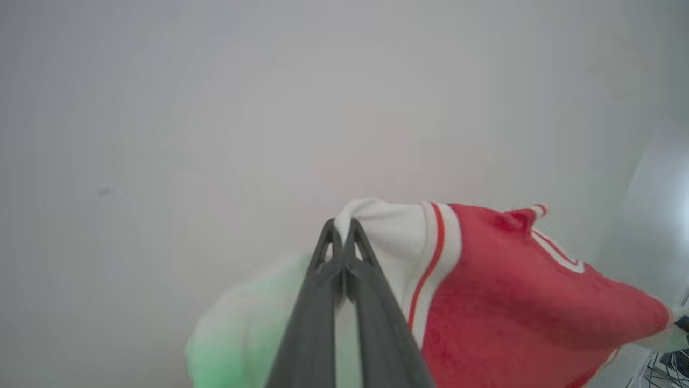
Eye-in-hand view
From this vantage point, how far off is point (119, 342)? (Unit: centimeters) Somewhere near 25.0 cm.
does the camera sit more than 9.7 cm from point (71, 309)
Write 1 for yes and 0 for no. 1
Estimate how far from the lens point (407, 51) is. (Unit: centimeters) 26.4 cm.
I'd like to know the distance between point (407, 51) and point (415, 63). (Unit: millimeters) 15 mm
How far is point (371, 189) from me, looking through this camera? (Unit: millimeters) About 280 mm.
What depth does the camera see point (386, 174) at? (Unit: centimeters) 28.5 cm from the camera.
